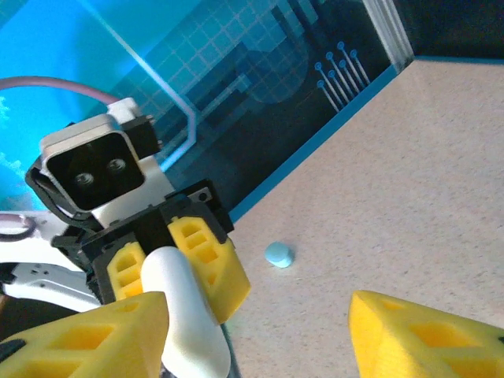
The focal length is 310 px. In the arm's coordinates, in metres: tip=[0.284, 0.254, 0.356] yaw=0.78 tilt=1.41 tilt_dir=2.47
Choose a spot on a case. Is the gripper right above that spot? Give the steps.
Case: at (185, 316)
Spot straight below the gripper: below the image
Gap right in the image: about -0.035 m
Gap up in the image: about 0.010 m
Image right, in the arm's axes = (cos(yaw), sin(yaw)) = (cos(0.78), sin(0.78)) = (0.711, 0.703)
Image up, in the arm's axes = (-sin(yaw), cos(yaw)) = (-0.703, 0.711)
Move = gap right * image right + gap up * image up = -0.035 * (0.711, 0.703) + 0.010 * (-0.703, 0.711) = (-0.032, -0.017) m
New position = tip + move = (0.284, 0.254) + (-0.032, -0.017) = (0.252, 0.237) m
Distance to move = sqrt((-0.032)^2 + (-0.017)^2) = 0.036 m
Lined up (within 0.02 m)? 0.036 >= 0.02, so no
